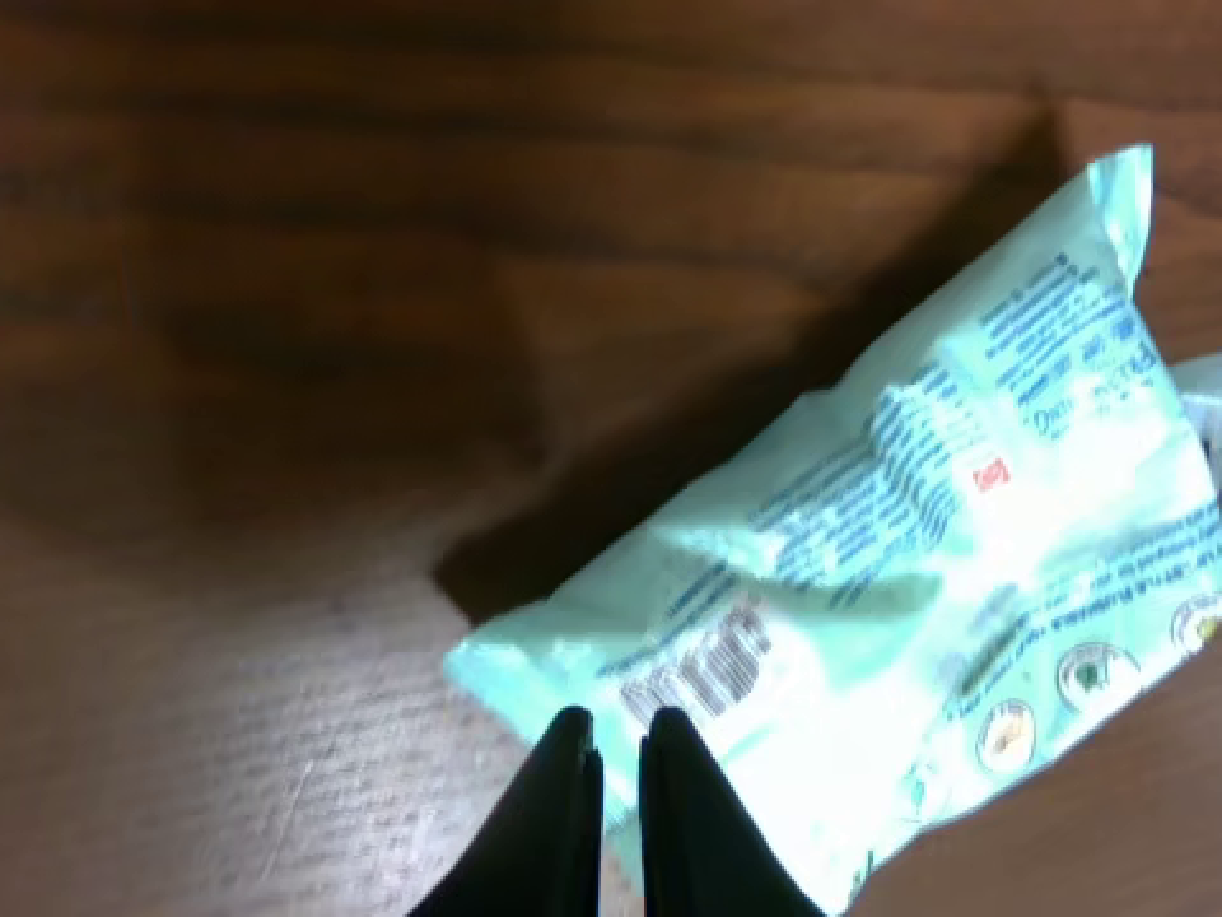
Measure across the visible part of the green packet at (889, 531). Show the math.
Physical span ≈ 7.3 cm
Edge pixels: (794, 405), (1056, 752)
Apparent span = sqrt((1056 - 794)^2 + (752 - 405)^2) = 435 px
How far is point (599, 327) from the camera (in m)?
0.13
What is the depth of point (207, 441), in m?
0.12
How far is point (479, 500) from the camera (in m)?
0.13
